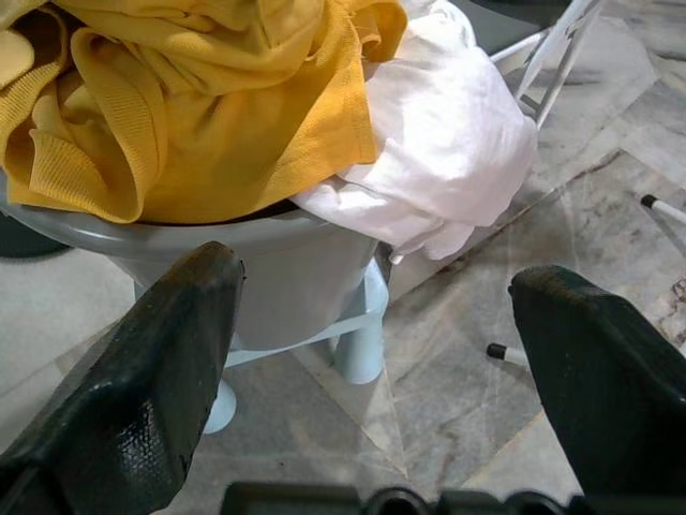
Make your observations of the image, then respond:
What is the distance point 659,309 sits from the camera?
874mm

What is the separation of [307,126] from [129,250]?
99 millimetres

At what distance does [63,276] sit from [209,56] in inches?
32.49

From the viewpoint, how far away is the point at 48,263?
0.84m

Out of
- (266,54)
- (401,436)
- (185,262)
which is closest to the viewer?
(185,262)

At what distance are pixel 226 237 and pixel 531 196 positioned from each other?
936mm

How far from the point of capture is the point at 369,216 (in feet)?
0.70

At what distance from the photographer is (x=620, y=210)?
98.3cm

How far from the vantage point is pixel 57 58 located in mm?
189

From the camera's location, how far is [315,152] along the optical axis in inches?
8.14

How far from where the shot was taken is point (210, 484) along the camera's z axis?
687 mm

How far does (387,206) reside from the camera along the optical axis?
0.22 m

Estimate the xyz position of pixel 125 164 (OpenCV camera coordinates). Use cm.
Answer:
(-10.0, -4.2, 19.9)

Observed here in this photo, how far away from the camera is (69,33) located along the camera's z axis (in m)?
0.18

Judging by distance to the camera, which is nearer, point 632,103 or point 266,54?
point 266,54

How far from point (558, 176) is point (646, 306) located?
34.0 cm

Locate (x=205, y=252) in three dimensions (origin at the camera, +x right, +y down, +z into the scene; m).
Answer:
(-0.030, -0.001, 0.096)

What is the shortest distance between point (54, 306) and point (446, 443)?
2.462 feet

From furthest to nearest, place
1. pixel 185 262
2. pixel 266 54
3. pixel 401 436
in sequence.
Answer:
pixel 401 436
pixel 266 54
pixel 185 262

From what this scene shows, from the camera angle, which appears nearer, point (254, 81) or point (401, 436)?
point (254, 81)

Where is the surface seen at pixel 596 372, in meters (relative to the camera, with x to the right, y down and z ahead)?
(0.042, 0.019, 0.072)

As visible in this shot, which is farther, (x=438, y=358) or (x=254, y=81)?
(x=438, y=358)

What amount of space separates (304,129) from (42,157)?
4.63 inches
